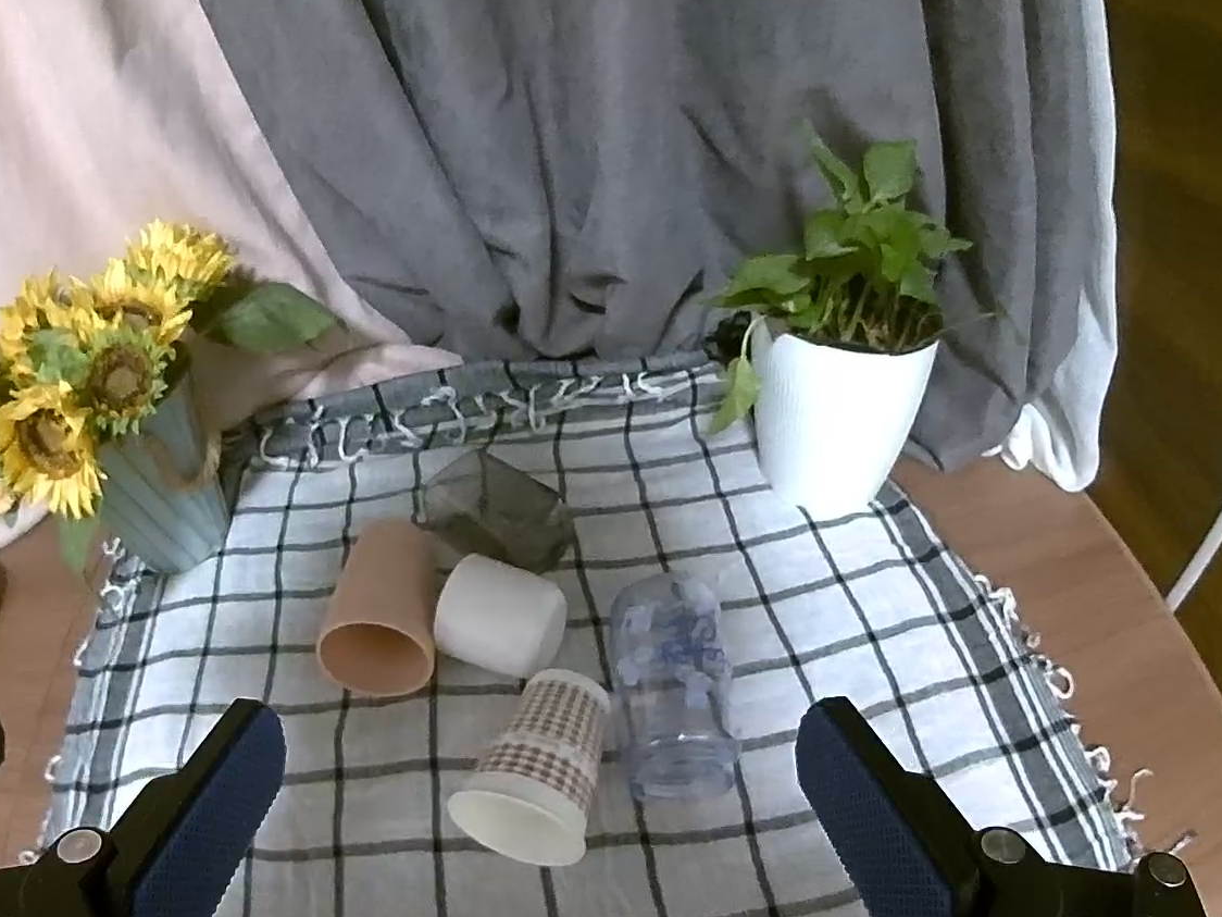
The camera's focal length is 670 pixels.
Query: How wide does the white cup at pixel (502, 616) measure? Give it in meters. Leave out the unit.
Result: 0.078
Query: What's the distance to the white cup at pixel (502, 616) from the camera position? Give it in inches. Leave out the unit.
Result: 15.6
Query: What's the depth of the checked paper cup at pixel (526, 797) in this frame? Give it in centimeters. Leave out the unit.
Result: 29.7
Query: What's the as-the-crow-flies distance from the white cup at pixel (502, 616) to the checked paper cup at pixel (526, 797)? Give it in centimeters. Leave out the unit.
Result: 12.3
